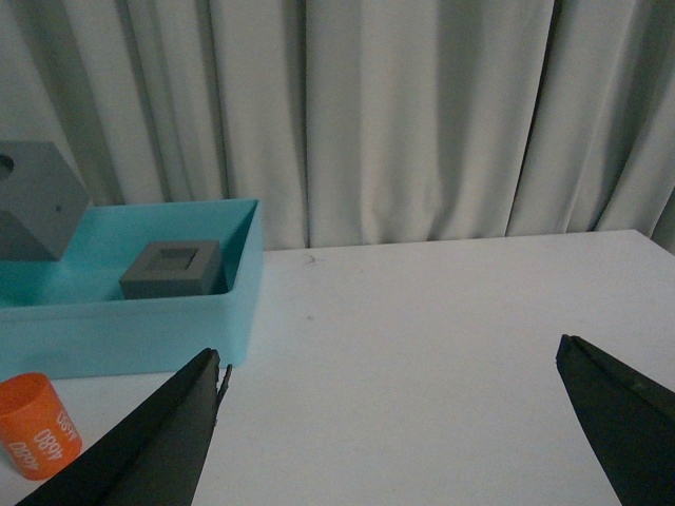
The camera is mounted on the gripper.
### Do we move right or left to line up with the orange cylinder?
left

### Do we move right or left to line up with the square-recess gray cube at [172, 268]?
left

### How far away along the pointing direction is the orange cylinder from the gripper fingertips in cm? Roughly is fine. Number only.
14

